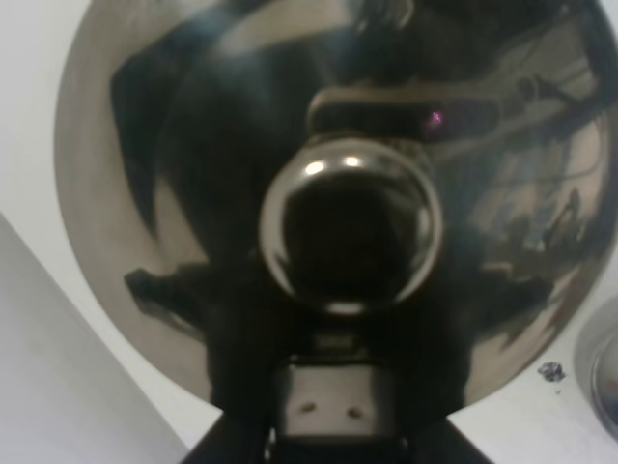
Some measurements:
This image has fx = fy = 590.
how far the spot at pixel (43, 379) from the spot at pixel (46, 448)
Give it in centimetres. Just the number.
4.6
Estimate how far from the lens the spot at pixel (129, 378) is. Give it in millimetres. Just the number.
458
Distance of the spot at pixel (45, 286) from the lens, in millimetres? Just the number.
424
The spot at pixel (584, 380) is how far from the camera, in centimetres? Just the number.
24.4
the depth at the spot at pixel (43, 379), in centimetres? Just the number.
41.4
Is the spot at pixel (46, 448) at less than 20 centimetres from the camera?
no
